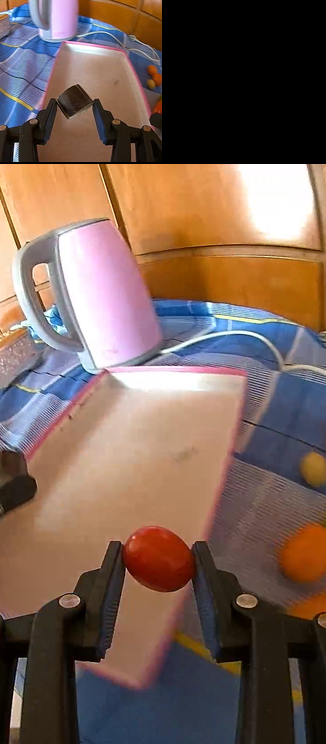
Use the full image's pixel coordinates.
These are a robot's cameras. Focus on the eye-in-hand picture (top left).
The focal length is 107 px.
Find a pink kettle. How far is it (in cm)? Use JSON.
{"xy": [56, 4], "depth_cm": 25.3}
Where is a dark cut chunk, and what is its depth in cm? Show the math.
Pixel: (74, 101)
Opposite edges: (61, 111), (86, 92)
Apparent size = √((86 - 61)² + (111 - 92)²) = 31 px
Physical size ≈ 3.2 cm
Distance = focal length × physical size / apparent size = 107 × 3.2 / 31 = 11.0 cm
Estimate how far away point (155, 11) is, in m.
0.328
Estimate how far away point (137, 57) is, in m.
0.321
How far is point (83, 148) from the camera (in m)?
0.131
